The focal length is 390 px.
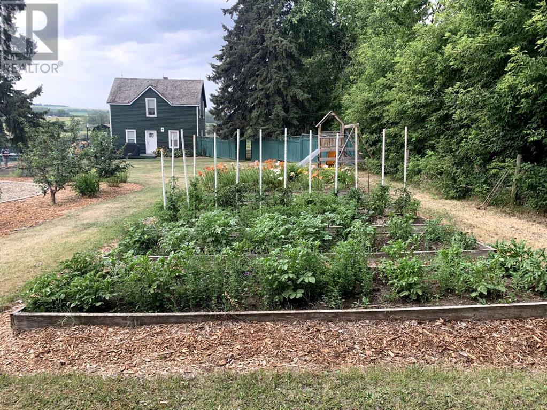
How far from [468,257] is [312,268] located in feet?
6.62

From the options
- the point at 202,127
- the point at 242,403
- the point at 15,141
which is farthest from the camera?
the point at 202,127

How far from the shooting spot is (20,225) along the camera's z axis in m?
7.81

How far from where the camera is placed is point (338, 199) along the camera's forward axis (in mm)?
6902

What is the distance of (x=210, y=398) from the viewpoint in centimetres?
246

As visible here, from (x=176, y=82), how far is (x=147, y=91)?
2991mm

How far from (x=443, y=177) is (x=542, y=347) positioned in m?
8.32

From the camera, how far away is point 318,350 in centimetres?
298

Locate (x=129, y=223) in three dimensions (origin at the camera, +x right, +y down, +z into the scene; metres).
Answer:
(-2.23, 0.29, 6.04)

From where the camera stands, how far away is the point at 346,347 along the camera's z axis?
3.00 metres

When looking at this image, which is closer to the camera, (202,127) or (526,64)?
(526,64)

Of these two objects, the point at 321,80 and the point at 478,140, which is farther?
the point at 321,80

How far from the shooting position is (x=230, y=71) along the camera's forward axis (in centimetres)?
2475

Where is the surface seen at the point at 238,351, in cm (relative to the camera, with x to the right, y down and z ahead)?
(-27, 112, 298)

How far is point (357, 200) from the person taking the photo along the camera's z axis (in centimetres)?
698

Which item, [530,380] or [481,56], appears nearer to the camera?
[530,380]

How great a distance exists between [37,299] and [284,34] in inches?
948

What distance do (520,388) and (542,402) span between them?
0.14 meters

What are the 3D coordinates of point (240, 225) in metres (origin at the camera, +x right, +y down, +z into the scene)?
(-0.47, 0.29, 5.55)

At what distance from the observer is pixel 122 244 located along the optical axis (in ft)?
16.6

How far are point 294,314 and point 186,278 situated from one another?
1046mm

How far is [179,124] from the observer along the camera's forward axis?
3020 centimetres

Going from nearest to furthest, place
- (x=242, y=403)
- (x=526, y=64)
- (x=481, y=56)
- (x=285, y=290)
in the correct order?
(x=242, y=403), (x=285, y=290), (x=526, y=64), (x=481, y=56)
